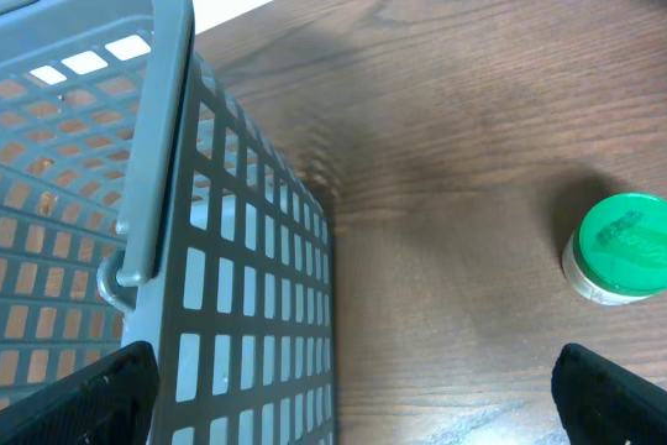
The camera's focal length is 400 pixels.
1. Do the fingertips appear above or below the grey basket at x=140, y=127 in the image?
Below.
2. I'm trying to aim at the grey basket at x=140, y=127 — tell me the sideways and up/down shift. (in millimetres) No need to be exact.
75 millimeters left, then 40 millimeters up.
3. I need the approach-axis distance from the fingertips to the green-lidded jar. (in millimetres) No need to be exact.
144 millimeters.
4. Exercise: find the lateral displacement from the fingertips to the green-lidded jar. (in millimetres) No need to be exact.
171 millimeters right.
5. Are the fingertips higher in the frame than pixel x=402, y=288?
No.
